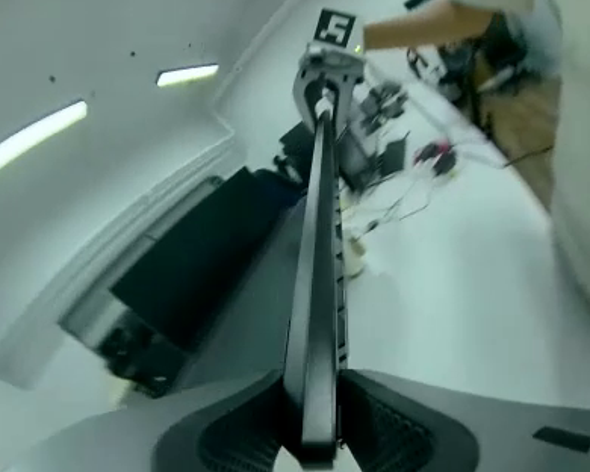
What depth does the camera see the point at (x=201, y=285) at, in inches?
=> 22.1 in
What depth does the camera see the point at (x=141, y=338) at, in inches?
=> 71.6 in
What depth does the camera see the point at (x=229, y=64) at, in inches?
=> 143.9 in
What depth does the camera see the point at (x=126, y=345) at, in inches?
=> 70.4 in
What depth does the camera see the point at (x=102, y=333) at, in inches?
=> 95.5 in
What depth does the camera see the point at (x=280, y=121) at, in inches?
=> 160.7 in
